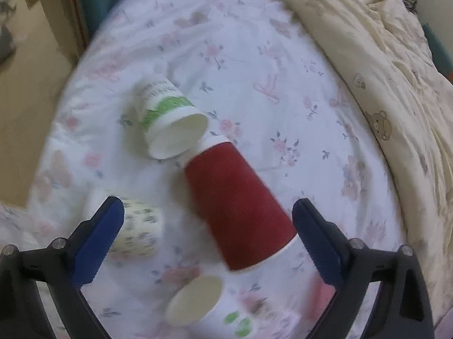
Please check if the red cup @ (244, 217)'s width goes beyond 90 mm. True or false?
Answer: False
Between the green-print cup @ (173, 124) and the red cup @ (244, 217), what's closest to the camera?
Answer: The closer one is the red cup.
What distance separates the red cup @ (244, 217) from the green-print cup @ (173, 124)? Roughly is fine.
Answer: Roughly 0.11 m in a straight line.
